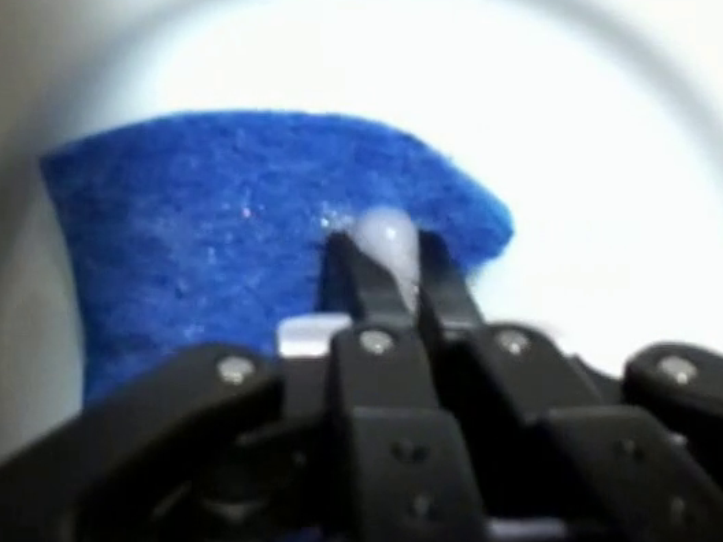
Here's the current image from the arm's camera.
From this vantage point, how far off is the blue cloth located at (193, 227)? 0.168 metres
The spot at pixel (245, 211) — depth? 0.170 metres
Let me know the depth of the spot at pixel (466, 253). 0.181 metres
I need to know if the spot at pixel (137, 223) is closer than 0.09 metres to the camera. no
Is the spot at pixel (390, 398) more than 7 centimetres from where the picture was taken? yes
